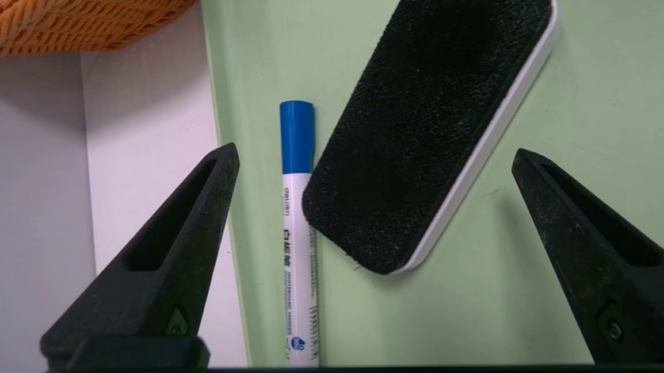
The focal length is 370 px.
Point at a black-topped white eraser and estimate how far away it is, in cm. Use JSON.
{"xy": [426, 108], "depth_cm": 13.8}
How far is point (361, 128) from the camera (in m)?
0.150
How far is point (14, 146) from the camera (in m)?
0.267
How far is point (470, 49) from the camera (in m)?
0.132
